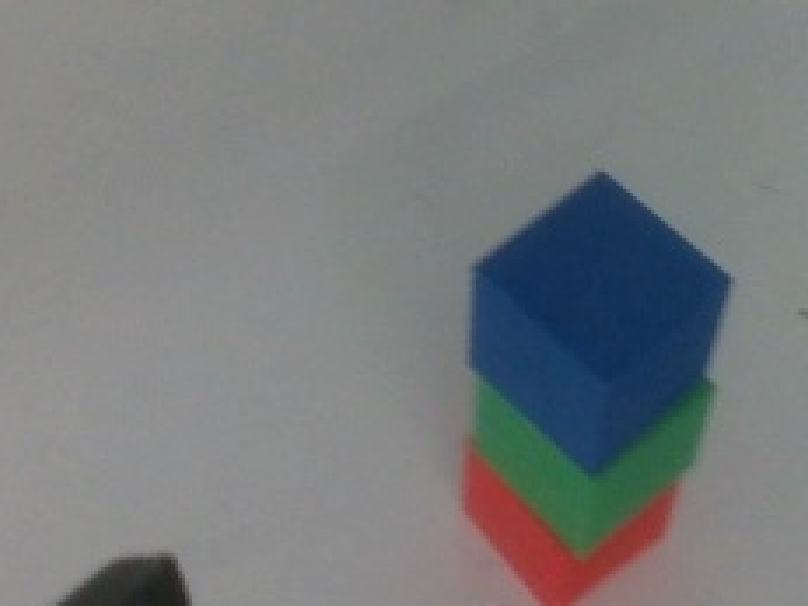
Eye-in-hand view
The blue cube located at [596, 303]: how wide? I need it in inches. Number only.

2.5

